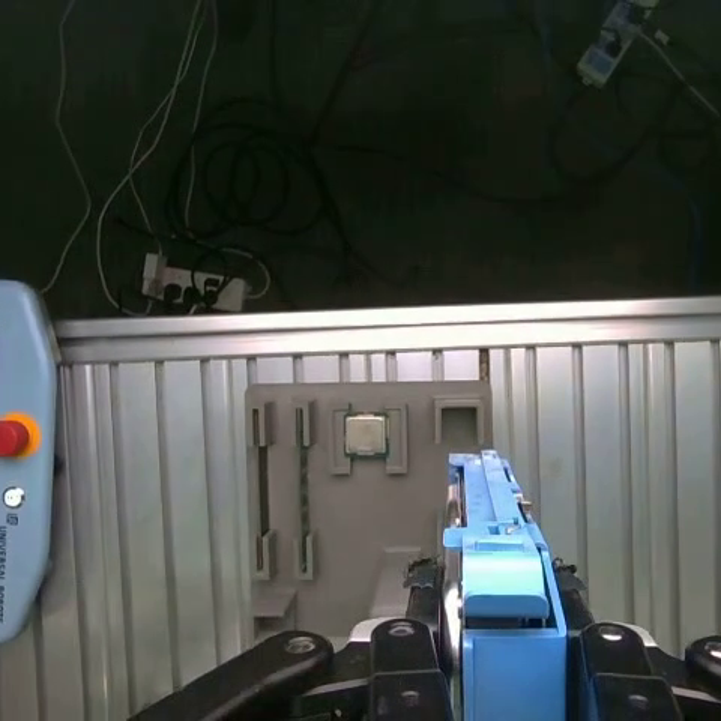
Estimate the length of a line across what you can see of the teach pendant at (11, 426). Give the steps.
Actual size ~ 28.8 cm
Endpoints: (11, 281), (11, 637)
Size in the image = 637 - 281 = 356 px
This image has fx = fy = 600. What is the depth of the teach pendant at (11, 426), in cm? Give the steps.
Depth = focal length * actual size / size in the image = 600 * 28.8 / 356 = 48.5 cm
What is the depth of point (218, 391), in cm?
50.5
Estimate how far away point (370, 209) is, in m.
1.320
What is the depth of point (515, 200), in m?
1.314
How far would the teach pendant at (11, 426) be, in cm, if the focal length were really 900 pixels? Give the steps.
Depth = focal length * actual size / size in the image = 900 * 28.8 / 356 = 72.8 cm
